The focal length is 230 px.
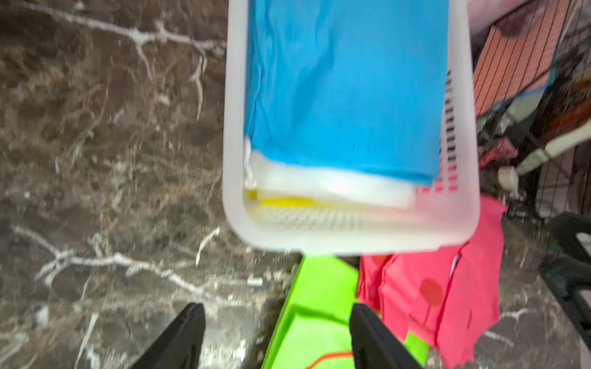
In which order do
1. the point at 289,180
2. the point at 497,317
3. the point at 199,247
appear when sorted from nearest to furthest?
the point at 289,180
the point at 199,247
the point at 497,317

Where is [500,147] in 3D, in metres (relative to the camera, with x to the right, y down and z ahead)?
(0.312, -0.054, 0.378)

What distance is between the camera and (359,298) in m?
0.295

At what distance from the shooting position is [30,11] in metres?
0.196

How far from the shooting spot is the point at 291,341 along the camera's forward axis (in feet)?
0.815

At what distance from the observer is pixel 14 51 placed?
0.621 feet

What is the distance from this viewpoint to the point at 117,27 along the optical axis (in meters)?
0.225

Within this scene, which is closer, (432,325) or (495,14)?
(432,325)

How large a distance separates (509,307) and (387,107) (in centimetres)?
45.6

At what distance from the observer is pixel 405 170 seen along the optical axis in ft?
0.747

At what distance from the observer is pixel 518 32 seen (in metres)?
0.418

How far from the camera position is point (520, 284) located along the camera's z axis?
458 millimetres

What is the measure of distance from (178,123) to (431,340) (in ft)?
1.314

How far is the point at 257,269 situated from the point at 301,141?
152mm

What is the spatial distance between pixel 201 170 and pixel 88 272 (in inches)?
5.31

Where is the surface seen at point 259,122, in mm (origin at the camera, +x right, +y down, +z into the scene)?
(-30, -47, 184)

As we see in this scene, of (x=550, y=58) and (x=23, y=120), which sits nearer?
(x=23, y=120)

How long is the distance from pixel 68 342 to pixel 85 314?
0.92 inches

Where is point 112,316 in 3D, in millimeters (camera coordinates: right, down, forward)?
(-172, 116, 204)

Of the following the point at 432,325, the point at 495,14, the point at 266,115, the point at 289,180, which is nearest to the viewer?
the point at 266,115

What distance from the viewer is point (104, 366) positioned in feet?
0.651

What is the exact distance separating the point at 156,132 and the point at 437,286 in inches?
15.68

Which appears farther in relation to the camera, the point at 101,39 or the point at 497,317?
the point at 497,317
